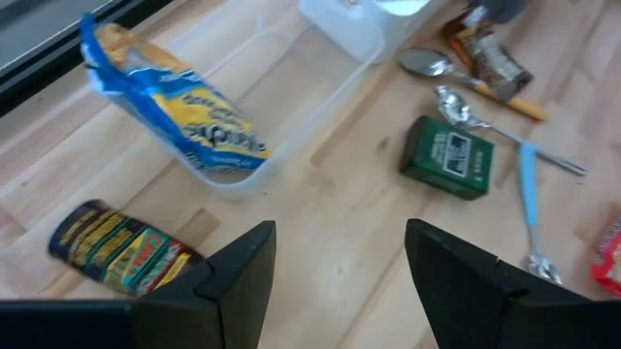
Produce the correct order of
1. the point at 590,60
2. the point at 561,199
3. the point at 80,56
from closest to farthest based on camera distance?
the point at 80,56, the point at 561,199, the point at 590,60

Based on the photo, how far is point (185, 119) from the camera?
0.657 feet

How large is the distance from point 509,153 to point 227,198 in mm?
309

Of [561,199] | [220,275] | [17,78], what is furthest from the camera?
[561,199]

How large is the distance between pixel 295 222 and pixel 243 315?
0.215m

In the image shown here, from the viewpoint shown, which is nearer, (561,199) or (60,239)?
(60,239)

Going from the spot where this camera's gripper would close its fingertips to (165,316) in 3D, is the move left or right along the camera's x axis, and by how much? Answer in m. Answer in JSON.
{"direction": "left", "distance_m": 0.030}

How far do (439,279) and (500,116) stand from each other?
13.86 inches

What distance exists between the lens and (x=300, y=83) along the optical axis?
335mm

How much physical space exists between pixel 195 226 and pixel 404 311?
19.8 centimetres

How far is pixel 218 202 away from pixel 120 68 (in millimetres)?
134

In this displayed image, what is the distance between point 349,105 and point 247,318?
29.0 cm

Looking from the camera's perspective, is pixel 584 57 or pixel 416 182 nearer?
pixel 416 182

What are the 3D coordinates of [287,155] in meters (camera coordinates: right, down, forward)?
(-0.024, -0.021, 0.297)

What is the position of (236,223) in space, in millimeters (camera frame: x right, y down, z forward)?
(-68, 41, 278)

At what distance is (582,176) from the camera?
0.356m

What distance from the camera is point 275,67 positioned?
1.104 feet

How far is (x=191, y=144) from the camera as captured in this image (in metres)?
0.180

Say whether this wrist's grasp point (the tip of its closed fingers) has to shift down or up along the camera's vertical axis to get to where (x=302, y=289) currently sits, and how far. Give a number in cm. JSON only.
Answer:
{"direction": "down", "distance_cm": 7.7}

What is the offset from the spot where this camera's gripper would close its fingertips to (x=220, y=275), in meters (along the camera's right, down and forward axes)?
(-0.030, 0.002, -0.043)

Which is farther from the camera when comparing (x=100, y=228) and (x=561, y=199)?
(x=561, y=199)

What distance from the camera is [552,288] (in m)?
0.061

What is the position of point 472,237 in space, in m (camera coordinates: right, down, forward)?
(0.157, 0.060, 0.310)

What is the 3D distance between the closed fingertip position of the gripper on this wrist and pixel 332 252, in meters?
0.181

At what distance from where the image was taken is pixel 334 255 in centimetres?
28.3

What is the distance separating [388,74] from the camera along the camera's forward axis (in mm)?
358

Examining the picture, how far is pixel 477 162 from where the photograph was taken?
11.89 inches
